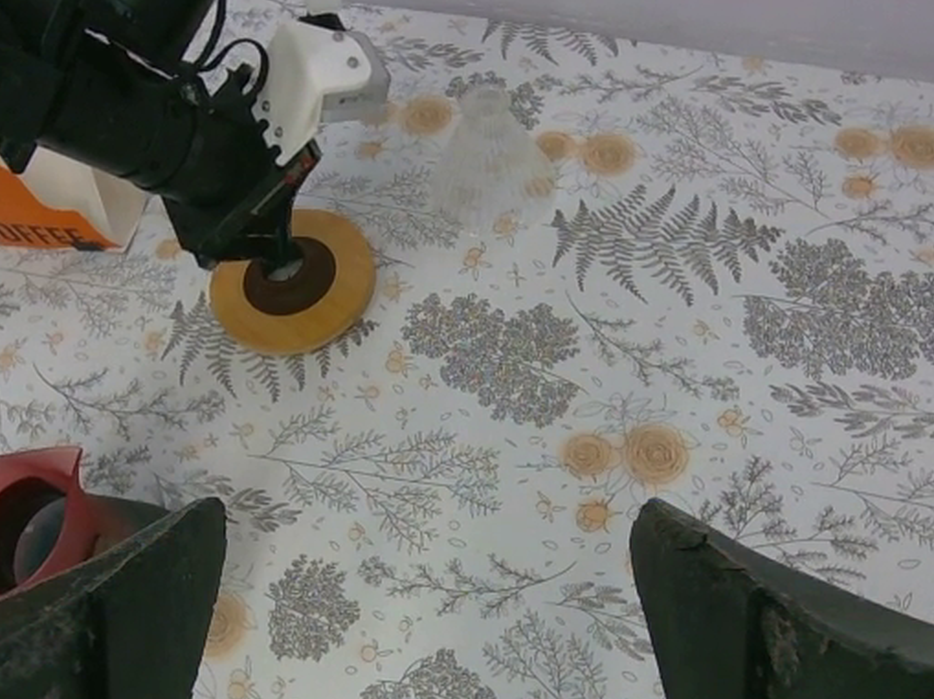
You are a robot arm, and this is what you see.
is the filter located at column 494, row 173 thinner than 8 inches across
Answer yes or no.
Yes.

